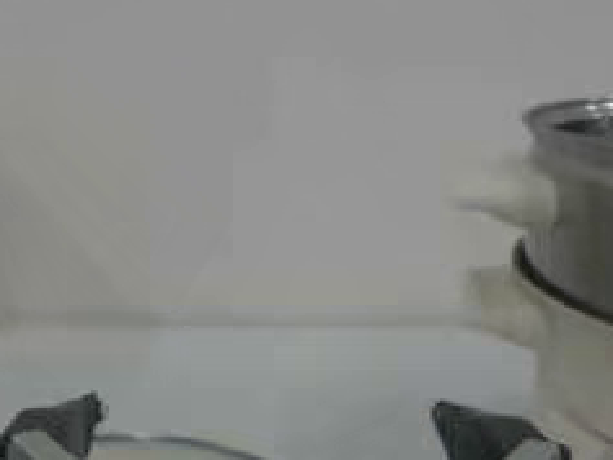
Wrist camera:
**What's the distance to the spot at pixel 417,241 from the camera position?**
Approximately 74.9 centimetres.

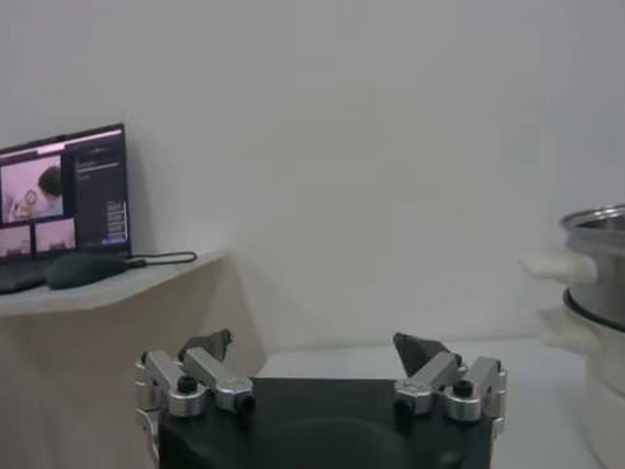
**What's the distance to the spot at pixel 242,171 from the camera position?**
Approximately 75.5 centimetres.

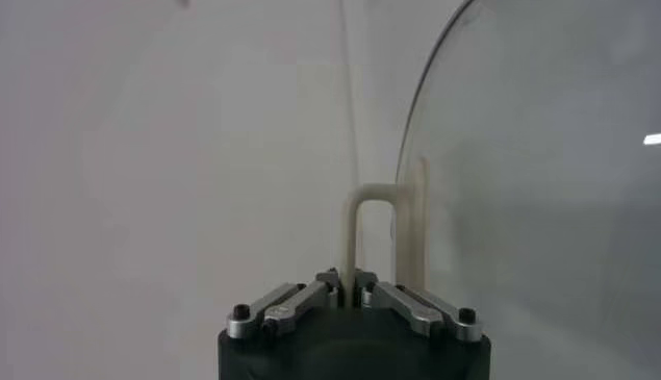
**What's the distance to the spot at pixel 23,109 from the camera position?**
Approximately 52.6 centimetres.

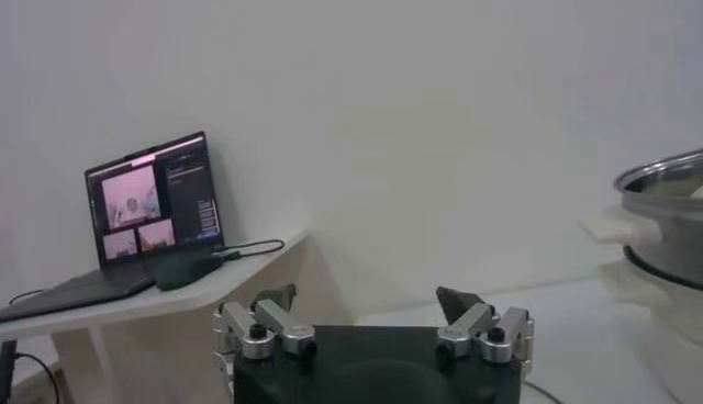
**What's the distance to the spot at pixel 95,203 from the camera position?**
Approximately 86.0 centimetres.

